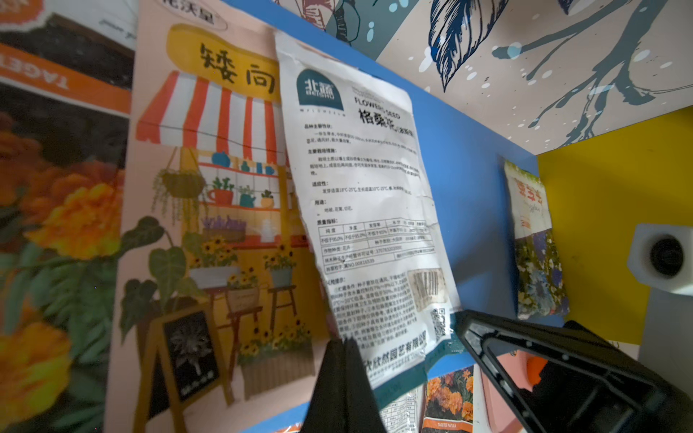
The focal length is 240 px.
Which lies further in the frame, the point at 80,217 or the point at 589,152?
the point at 589,152

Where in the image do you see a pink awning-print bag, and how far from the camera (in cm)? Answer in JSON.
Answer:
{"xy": [210, 210], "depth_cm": 9.5}

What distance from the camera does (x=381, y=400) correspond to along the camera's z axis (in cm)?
11.3

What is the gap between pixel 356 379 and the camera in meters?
0.07

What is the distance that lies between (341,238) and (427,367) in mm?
83

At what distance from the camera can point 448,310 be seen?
0.504 ft

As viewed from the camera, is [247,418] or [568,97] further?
[568,97]

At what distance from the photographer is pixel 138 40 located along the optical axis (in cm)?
9.2

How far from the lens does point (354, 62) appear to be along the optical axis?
0.534 ft

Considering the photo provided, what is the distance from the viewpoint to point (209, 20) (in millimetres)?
109

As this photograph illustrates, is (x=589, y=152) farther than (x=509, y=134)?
No

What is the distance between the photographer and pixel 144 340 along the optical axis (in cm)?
7.9

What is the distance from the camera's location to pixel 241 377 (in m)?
0.09

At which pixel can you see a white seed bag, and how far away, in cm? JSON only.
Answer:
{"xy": [367, 210], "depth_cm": 13.2}

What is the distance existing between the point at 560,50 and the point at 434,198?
0.37 meters

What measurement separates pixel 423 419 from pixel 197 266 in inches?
14.60

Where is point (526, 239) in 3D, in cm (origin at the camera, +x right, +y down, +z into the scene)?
(18.0, 2.6, 23.8)

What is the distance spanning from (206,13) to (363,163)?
3.80 inches

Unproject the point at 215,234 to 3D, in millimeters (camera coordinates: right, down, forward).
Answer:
(-49, 8, 95)
